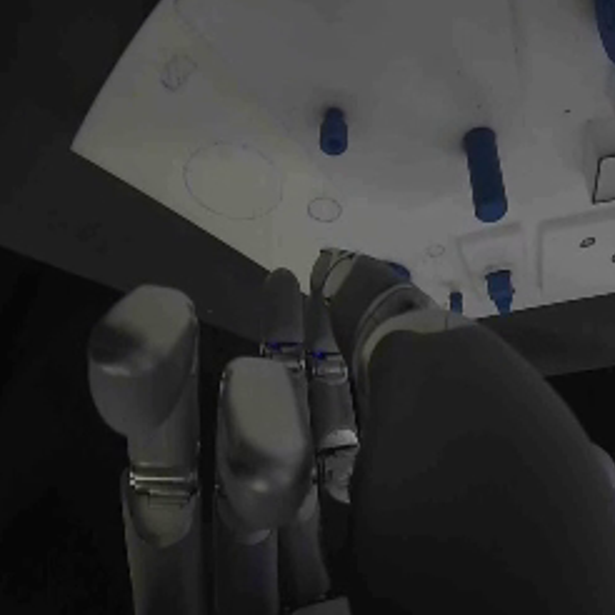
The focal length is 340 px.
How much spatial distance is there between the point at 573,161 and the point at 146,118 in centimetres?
24.4

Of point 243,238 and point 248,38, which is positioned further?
point 243,238

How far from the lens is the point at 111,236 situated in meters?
0.258

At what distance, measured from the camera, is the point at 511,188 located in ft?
0.636

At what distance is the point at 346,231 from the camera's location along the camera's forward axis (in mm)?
254

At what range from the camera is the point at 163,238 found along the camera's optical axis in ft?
0.878

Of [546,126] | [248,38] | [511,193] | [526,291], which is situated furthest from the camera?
[526,291]

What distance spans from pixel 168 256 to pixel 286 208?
0.389 feet

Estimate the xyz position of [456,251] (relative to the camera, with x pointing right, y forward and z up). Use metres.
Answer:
(0.120, 0.262, 0.041)

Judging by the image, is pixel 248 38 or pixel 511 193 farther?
pixel 511 193

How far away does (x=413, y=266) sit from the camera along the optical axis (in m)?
0.288

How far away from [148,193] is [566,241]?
307 millimetres

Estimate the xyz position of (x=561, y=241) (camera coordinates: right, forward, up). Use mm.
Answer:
(197, 220, 53)

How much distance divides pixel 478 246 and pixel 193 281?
0.259 metres

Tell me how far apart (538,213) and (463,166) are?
0.091m

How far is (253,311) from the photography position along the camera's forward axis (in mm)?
388

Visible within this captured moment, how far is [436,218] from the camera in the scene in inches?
9.10

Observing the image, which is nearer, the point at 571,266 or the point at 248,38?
the point at 248,38

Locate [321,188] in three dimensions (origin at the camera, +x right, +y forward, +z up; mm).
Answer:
(7, 216, 61)

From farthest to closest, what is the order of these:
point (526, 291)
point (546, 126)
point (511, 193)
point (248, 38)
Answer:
point (526, 291) → point (511, 193) → point (546, 126) → point (248, 38)

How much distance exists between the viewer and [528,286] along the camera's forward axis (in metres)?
0.293

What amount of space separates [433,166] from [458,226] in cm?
7.6

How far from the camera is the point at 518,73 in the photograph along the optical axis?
0.130 metres
